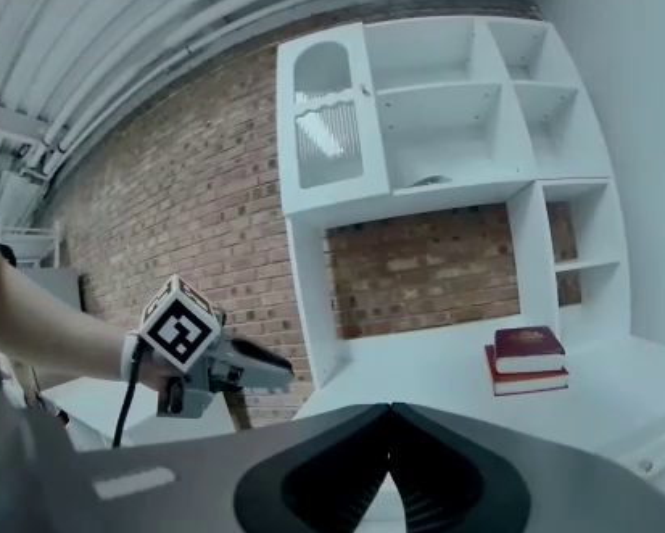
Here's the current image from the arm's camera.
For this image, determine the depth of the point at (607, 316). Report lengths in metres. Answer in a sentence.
From the viewpoint of this photo, the point at (607, 316) is 0.452 m away.

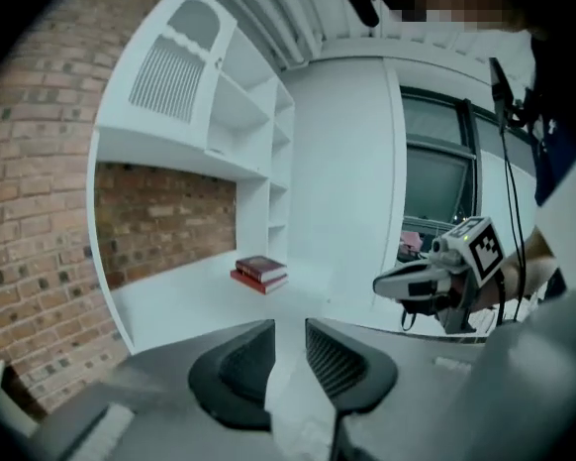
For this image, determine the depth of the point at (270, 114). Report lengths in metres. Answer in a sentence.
From the viewpoint of this photo, the point at (270, 114) is 0.702 m away.

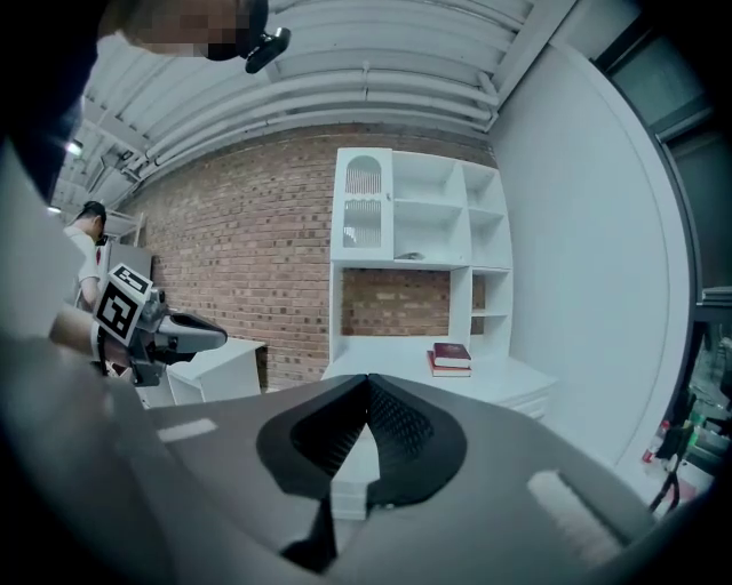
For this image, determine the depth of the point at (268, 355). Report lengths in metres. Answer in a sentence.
From the viewpoint of this photo, the point at (268, 355) is 1.094 m away.

